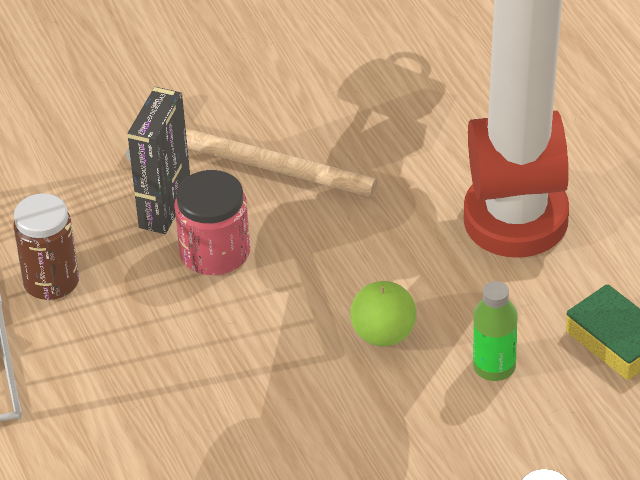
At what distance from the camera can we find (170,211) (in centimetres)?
334.9

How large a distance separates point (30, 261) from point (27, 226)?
5.5 centimetres

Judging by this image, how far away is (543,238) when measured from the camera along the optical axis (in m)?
3.284

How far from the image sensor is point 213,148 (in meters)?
3.429

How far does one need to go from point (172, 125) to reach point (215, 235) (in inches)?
5.94

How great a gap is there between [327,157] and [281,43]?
0.230 meters

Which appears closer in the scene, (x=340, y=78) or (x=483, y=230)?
(x=483, y=230)

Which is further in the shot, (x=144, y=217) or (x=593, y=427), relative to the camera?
(x=144, y=217)

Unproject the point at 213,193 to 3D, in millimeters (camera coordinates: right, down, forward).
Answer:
(-130, -57, 3249)

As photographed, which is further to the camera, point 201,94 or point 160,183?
point 201,94

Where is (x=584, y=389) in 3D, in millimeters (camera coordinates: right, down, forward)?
(312, 176, 3151)

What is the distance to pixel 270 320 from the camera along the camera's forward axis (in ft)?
10.647

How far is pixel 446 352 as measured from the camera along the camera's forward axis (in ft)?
10.496

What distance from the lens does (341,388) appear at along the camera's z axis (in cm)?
316.6

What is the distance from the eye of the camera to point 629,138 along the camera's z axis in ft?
11.294

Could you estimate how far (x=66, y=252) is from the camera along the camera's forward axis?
323.3cm

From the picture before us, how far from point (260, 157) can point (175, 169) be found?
0.433 feet

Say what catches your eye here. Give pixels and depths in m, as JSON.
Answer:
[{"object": "bottle", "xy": [495, 333], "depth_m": 3.105}, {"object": "sponge", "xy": [608, 329], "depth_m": 3.167}]
